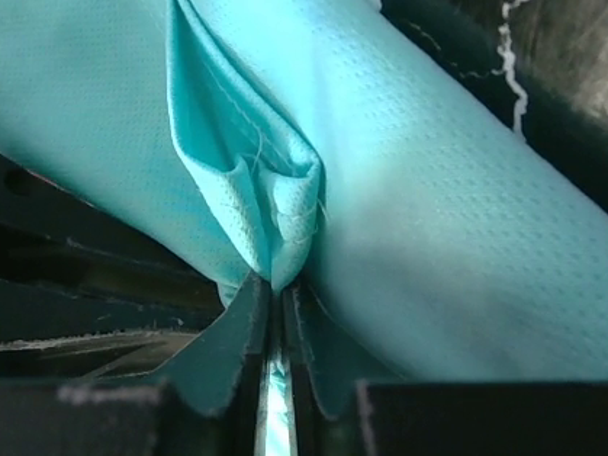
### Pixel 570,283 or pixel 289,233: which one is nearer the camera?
pixel 570,283

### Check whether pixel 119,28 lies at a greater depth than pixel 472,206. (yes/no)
Yes.

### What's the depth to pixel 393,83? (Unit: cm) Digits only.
8.2

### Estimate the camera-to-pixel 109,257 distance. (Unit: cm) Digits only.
14.3

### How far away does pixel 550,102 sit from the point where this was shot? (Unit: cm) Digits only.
6.4

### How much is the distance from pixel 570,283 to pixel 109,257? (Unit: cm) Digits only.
11.0

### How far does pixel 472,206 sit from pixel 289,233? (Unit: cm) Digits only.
4.7

